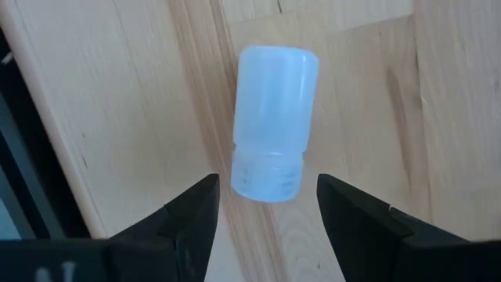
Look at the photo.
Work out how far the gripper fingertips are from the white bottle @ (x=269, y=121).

Approx. 27 mm

